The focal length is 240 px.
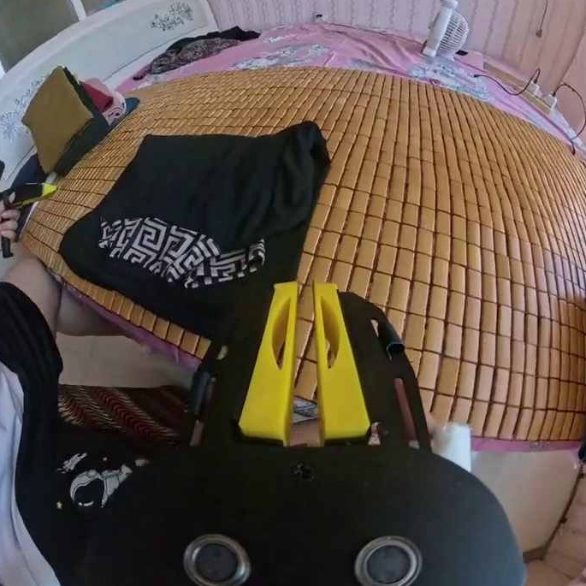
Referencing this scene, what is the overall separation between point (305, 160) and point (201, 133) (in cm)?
29.5

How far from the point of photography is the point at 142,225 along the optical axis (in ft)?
0.994

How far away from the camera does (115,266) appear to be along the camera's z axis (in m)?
0.287

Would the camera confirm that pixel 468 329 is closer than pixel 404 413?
No

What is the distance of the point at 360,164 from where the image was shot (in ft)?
1.026

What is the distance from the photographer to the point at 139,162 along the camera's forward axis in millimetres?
366

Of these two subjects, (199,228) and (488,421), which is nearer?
(488,421)

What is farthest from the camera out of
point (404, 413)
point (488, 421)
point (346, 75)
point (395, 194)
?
point (346, 75)

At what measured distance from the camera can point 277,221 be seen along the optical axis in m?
0.283

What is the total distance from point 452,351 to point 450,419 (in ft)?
0.227

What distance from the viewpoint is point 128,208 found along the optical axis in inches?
12.99

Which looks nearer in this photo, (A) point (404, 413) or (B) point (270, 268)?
(A) point (404, 413)

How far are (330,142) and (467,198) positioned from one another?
0.757 feet

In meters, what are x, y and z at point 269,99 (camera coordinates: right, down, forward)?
(-0.058, -0.433, 0.435)

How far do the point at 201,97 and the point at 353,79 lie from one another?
40.8 cm

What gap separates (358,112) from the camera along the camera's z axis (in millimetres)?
375

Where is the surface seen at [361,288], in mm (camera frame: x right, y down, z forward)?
(71, -4, 244)

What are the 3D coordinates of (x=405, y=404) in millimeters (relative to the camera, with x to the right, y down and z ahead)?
(34, 34, 63)

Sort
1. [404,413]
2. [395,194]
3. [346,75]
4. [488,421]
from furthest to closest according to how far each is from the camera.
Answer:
[346,75] > [395,194] > [488,421] > [404,413]

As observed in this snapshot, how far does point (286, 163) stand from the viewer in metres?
0.286

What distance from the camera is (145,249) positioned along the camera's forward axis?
0.287 metres

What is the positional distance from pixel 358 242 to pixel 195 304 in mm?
198

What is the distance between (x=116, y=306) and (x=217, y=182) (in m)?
0.225
